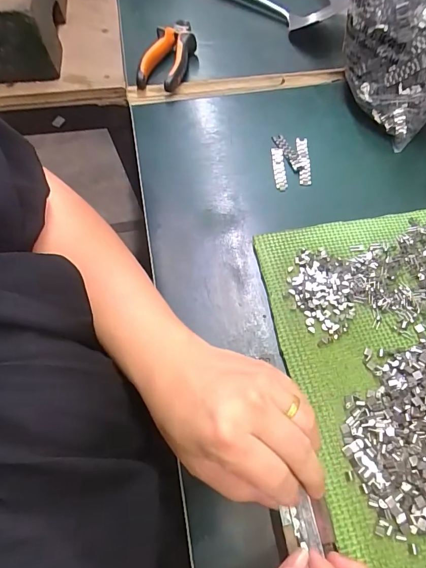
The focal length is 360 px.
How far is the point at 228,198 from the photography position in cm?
40.3

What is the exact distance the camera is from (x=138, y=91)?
1.700 feet

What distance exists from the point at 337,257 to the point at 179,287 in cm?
15.0

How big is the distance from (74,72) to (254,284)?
435mm

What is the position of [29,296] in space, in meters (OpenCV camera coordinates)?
(-0.098, 0.009, 0.229)

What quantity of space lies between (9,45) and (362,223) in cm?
49.0

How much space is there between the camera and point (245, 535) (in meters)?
0.23

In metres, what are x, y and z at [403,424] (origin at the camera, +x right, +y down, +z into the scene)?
(0.141, 0.104, 0.237)

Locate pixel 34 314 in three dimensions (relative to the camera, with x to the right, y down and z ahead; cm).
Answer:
(-9.3, 1.9, 22.0)

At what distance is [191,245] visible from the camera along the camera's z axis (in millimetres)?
375

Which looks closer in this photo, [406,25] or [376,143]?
[406,25]

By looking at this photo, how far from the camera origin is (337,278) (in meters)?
0.32

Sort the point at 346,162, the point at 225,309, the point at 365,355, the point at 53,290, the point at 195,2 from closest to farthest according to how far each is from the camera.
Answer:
1. the point at 53,290
2. the point at 365,355
3. the point at 225,309
4. the point at 346,162
5. the point at 195,2

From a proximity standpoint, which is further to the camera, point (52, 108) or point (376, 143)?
point (52, 108)

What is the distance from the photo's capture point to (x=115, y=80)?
0.56m

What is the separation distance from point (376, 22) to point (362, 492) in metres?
0.47

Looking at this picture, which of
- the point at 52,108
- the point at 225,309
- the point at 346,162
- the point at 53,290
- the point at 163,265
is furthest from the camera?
the point at 52,108

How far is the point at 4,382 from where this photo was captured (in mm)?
186

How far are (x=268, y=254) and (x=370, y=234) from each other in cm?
10.7

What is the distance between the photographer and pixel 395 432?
237 millimetres

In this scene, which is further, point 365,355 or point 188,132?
point 188,132

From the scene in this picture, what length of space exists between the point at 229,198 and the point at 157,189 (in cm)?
8.3

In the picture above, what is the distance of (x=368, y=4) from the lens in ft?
1.31
